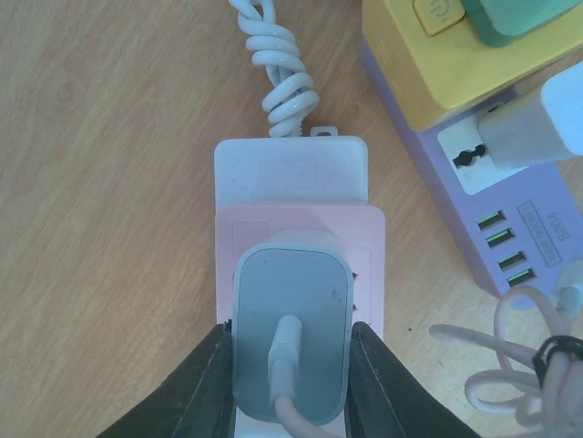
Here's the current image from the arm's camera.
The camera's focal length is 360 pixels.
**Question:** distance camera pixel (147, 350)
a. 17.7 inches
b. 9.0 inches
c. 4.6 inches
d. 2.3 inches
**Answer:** b.

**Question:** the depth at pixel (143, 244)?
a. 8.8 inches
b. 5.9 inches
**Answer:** a.

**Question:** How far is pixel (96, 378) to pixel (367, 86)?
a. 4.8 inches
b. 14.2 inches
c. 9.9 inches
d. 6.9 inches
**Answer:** c.

